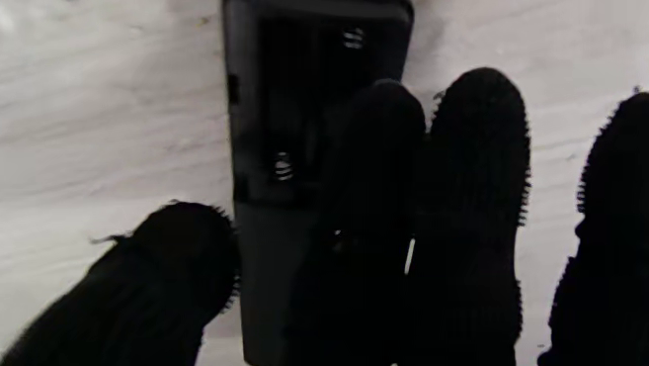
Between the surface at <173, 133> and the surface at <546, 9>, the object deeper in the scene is the surface at <173, 133>.
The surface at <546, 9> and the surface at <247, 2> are 6.1cm apart.
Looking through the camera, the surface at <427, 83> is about 12.4cm away.
